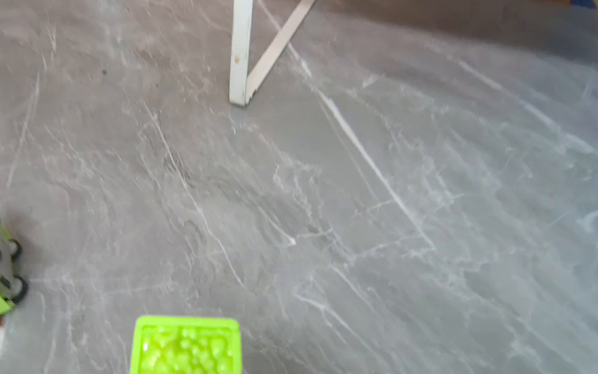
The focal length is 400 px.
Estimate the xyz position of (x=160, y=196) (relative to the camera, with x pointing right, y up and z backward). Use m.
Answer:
(-0.080, -0.006, -0.217)

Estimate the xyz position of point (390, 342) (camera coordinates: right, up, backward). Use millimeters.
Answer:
(36, -62, -192)

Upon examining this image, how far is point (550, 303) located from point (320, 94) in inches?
6.59

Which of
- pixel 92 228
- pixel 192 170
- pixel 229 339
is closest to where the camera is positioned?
pixel 229 339

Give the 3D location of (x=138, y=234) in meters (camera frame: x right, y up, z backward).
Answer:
(-0.085, -0.024, -0.198)

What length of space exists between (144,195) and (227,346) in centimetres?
14.7

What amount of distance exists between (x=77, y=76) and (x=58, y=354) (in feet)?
0.680

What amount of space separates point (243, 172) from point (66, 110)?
0.138 metres

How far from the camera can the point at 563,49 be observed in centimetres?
38.3

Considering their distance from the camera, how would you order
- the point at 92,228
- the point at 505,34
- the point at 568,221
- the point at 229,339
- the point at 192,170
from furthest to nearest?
1. the point at 505,34
2. the point at 568,221
3. the point at 192,170
4. the point at 92,228
5. the point at 229,339

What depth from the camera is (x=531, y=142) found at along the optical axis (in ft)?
0.976

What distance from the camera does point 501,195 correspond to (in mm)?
263

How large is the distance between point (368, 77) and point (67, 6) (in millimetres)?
289

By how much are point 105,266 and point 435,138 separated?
21.7 cm

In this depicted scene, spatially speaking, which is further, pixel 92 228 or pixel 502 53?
pixel 502 53

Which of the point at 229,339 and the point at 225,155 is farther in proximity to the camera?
the point at 225,155

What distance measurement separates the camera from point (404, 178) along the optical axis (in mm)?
259

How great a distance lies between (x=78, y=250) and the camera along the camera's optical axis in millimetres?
185

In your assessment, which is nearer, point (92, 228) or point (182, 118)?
point (92, 228)

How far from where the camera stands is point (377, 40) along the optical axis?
1.186ft

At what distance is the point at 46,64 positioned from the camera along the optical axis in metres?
0.279

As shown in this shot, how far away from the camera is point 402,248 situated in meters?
0.226

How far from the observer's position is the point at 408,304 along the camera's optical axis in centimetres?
20.6
